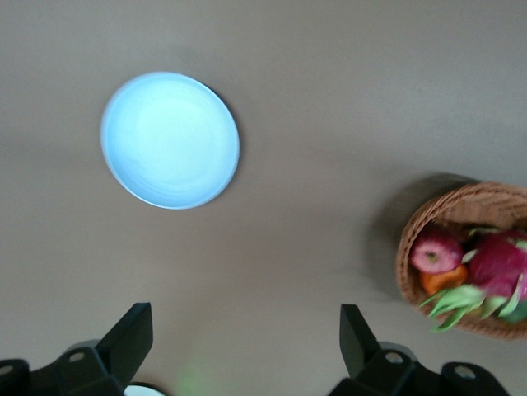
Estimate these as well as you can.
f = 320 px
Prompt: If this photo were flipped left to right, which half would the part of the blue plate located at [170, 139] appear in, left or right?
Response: Right

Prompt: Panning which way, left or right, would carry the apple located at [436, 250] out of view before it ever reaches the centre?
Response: Left

